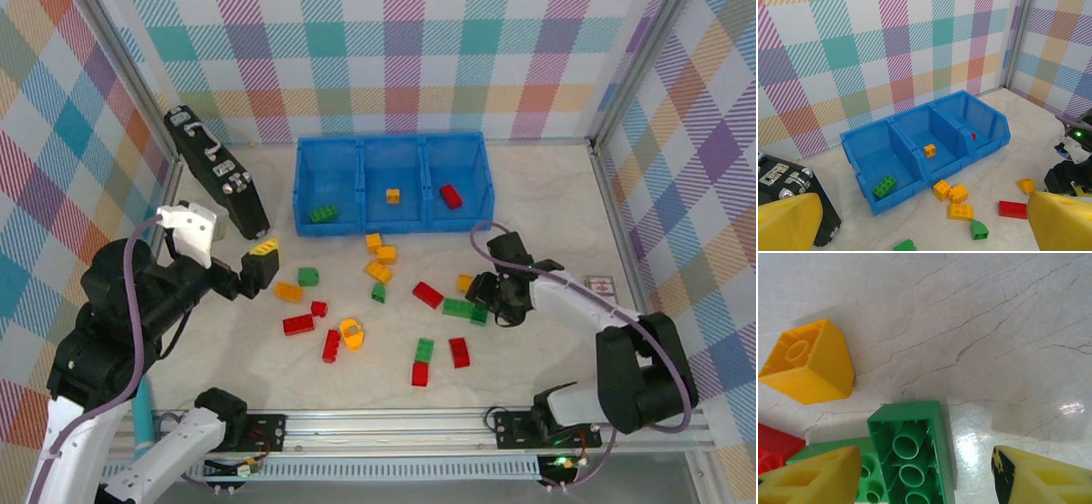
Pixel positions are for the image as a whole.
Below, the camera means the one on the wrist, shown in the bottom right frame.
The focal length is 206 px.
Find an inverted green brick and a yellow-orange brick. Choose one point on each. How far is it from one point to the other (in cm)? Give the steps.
Inverted green brick: pixel (914, 452), depth ≈ 9.6 cm
Yellow-orange brick: pixel (810, 363), depth ≈ 8.8 cm
Difference across the image ≈ 6.1 cm
Depth difference = 9.6 - 8.8 = 0.8 cm
Straight-line distance = √(difference across the image² + depth difference²) = √(6.1² + 0.8²) = 6.2 cm
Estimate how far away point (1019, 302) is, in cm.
8.8
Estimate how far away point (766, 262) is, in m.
0.11
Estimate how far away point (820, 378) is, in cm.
9.3
